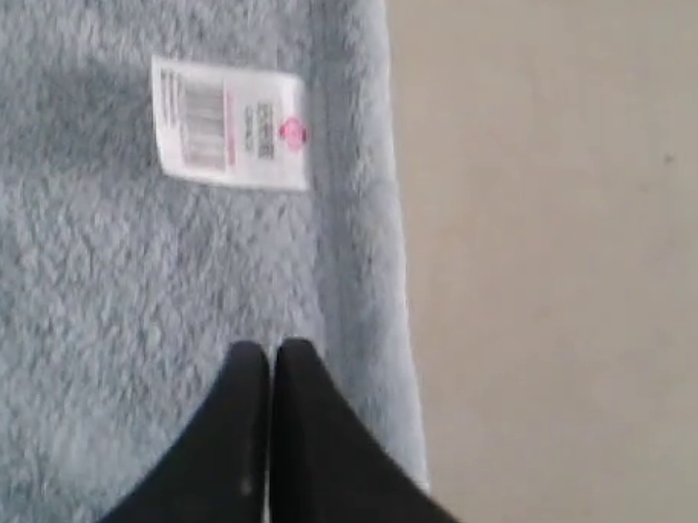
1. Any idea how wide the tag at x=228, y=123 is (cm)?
4.2 cm wide.
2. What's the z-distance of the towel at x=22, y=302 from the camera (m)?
Its depth is about 0.190 m.
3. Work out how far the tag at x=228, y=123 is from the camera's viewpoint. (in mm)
Around 208 mm.
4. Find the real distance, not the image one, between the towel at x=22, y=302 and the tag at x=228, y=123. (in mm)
Around 71 mm, point to point.
